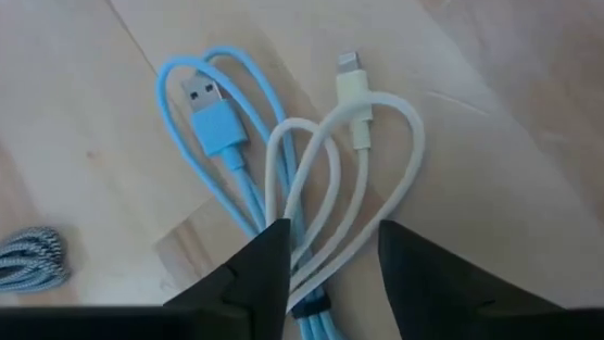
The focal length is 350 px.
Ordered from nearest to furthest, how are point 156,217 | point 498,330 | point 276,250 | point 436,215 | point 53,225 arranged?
1. point 498,330
2. point 276,250
3. point 436,215
4. point 156,217
5. point 53,225

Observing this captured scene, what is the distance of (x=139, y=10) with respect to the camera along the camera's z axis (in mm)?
140

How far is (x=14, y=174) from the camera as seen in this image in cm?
17.2

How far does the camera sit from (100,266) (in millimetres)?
154

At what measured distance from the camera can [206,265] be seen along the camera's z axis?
0.134 meters

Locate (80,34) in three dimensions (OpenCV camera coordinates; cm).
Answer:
(-9.6, -5.9, 15.1)

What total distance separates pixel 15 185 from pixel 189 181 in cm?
10.5

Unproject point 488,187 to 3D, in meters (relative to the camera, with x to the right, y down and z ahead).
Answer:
(0.053, 0.005, 0.099)

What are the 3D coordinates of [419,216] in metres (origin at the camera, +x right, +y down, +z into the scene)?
(0.035, 0.014, 0.106)

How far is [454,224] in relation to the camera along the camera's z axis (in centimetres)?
10.2

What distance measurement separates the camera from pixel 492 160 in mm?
98

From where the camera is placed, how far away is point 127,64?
0.469ft

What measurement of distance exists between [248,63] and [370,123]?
4.6 centimetres

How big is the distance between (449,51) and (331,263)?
0.240 feet

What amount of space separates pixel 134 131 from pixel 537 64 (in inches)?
5.56

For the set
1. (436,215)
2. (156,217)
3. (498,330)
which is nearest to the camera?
(498,330)

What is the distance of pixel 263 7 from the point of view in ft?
0.395

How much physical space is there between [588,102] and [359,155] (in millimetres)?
61

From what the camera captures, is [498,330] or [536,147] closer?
[498,330]

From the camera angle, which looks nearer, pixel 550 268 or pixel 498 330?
pixel 498 330

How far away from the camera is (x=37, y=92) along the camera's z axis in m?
0.163

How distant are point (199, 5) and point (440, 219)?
11.2 cm

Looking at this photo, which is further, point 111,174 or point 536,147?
point 111,174
